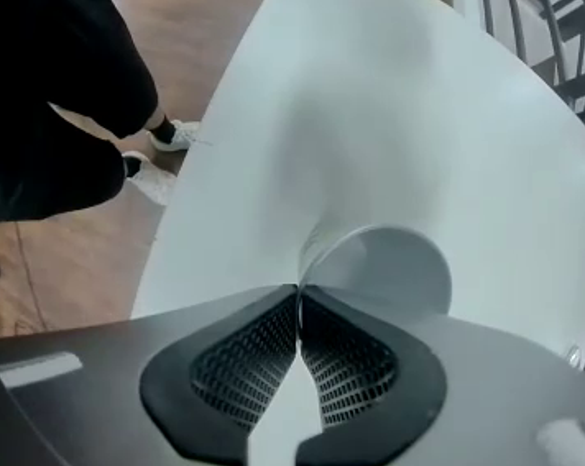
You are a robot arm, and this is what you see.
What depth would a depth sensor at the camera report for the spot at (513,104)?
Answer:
0.204 meters
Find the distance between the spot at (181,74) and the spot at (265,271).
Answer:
1.026 meters
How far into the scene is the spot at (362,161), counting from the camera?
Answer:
0.194 meters
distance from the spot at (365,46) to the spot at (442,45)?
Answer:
0.096 meters
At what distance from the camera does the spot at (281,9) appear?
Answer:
0.159 meters
